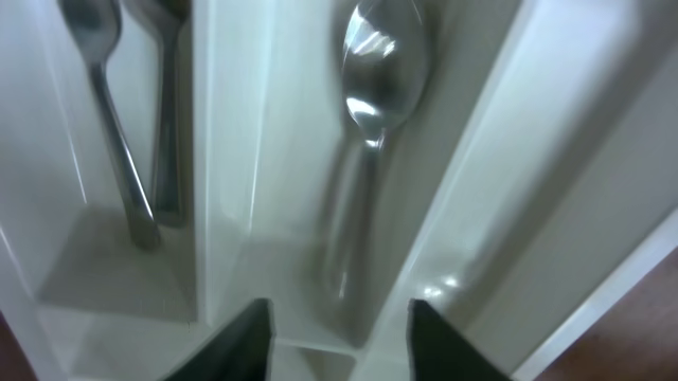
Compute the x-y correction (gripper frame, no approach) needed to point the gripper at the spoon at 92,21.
111 mm to the left and 76 mm up.
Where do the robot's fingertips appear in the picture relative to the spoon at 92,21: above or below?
Below.
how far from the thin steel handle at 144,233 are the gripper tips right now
Approximately 176 mm.
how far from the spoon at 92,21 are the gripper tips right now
Approximately 168 mm.
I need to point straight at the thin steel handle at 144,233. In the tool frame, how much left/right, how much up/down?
124 mm to the left and 46 mm down.
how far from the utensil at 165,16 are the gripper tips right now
Approximately 148 mm.
